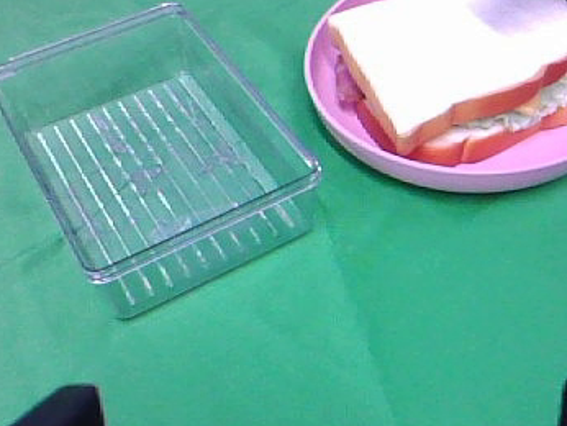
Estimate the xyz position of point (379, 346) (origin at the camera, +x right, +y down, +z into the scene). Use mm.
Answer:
(49, 68, 410)

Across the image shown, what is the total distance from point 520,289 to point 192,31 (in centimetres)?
26.3

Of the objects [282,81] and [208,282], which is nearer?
[208,282]

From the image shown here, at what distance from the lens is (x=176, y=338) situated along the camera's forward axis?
42.4cm

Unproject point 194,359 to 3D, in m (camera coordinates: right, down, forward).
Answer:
(-0.045, 0.075, 0.414)

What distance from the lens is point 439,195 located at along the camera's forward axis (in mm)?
474

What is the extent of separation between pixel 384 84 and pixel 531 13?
112 mm

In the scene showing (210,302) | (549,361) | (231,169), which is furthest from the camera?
(231,169)

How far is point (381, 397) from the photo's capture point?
39.1cm

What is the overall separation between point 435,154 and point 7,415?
27.0 cm

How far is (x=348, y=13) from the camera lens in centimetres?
51.6

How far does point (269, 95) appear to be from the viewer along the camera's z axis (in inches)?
21.52

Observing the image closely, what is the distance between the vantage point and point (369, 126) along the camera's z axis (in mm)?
501

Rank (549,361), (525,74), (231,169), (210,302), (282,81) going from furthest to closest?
(282,81)
(231,169)
(525,74)
(210,302)
(549,361)

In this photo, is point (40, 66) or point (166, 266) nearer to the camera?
point (166, 266)

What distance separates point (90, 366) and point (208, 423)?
72 millimetres

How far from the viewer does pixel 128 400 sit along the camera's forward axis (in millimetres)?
402

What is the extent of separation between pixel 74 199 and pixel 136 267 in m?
0.11

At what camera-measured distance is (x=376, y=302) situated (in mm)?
428

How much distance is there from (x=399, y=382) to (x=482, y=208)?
0.12 meters

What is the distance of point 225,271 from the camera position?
1.464ft

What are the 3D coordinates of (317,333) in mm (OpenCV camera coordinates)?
(17, 63, 418)

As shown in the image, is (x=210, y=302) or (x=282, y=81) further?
(x=282, y=81)
